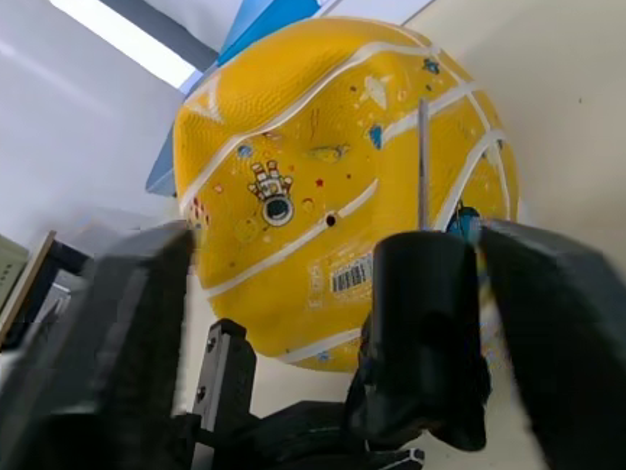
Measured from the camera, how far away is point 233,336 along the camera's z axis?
0.222 metres

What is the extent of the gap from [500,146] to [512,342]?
0.519 ft

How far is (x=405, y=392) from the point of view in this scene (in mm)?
90

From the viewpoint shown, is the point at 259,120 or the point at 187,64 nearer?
the point at 259,120

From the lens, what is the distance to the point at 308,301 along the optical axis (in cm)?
27.4

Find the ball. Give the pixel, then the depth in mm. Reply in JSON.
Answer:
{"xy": [337, 180], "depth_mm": 276}

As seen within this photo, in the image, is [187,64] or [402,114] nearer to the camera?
[402,114]

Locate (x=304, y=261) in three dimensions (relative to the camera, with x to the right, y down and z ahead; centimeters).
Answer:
(-0.5, 1.2, 28.2)

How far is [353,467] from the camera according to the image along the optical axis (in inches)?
6.03

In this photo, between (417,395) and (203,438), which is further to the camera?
(203,438)

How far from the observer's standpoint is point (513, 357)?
0.301 feet

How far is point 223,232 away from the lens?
11.35 inches

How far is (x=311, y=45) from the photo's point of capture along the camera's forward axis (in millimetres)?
235

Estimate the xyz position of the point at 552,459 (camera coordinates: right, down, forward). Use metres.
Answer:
(0.033, 0.031, 0.082)

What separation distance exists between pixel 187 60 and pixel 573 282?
1033 millimetres

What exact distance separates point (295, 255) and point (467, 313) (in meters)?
0.192

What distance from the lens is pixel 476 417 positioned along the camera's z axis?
93 mm

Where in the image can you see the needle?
[424,156]

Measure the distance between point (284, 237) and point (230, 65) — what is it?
0.088 meters
